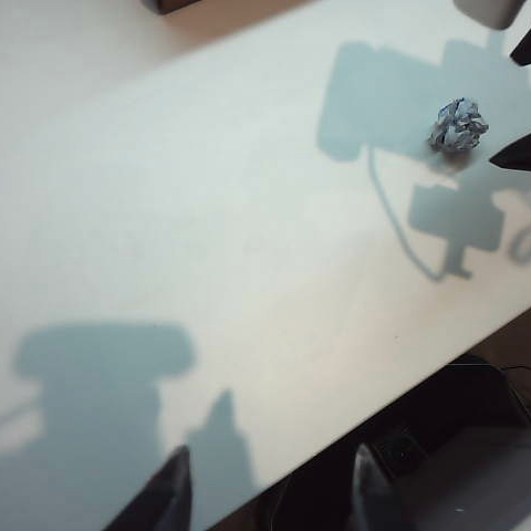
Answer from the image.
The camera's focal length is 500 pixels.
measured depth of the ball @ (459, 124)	33 cm
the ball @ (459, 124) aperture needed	3 cm
